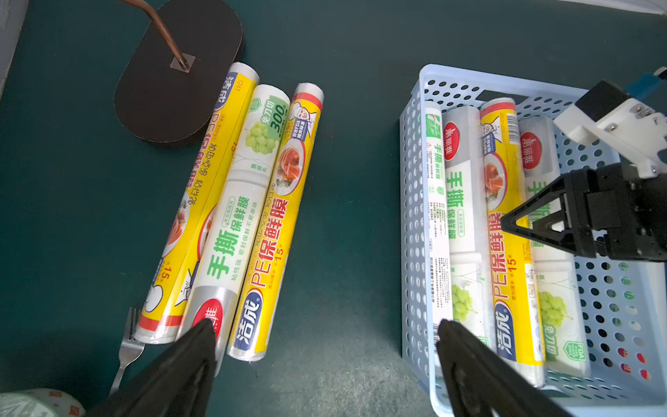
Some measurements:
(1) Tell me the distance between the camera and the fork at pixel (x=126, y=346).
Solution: Close to 25.0cm.
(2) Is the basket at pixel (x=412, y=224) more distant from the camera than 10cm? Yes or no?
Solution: yes
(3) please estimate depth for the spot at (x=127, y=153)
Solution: The camera is 29.3cm from the spot at (x=127, y=153).
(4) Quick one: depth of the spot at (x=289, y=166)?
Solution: Its depth is about 27.6cm.
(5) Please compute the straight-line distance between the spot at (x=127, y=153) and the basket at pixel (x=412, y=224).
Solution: I'd say 36.6cm.
